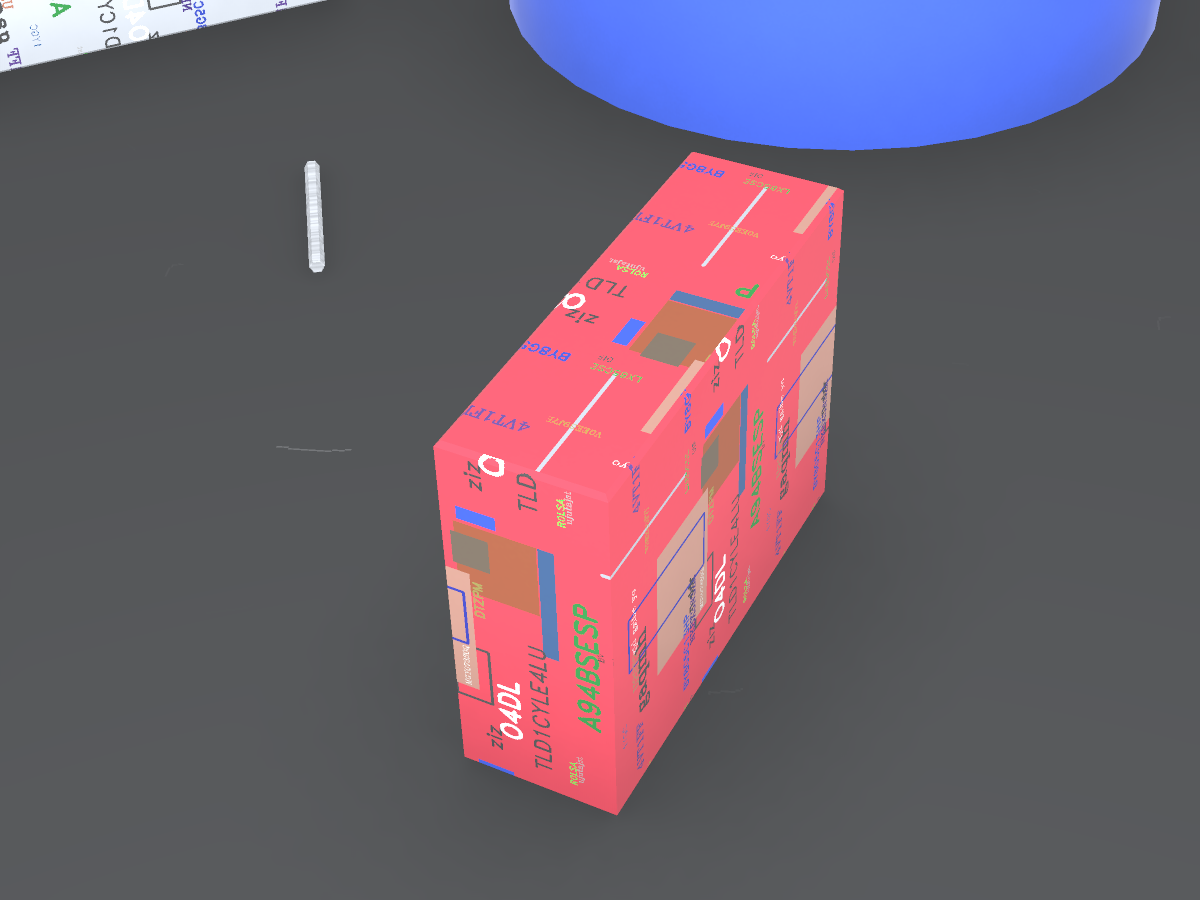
> i need the depth for point (942, 44)
Answer in a sentence.
It's 0.440 meters away.
> How far does the box at (639, 476) sit from point (30, 2)? Answer in a sentence.
It comes to 0.274 meters.
> Point (78, 15) and the box at (639, 476): which one is nearer to the camera? Tell me briefly.
the box at (639, 476)
> What is the distance between the camera and point (534, 396)? Tell me briefly.
Maybe 0.286 meters.
> is point (514, 546) closer than 0.6 meters to the camera
Yes or no?
yes
> At what distance from the camera does point (571, 492) appear? Answer in a sentence.
It's roughly 0.272 meters from the lens.
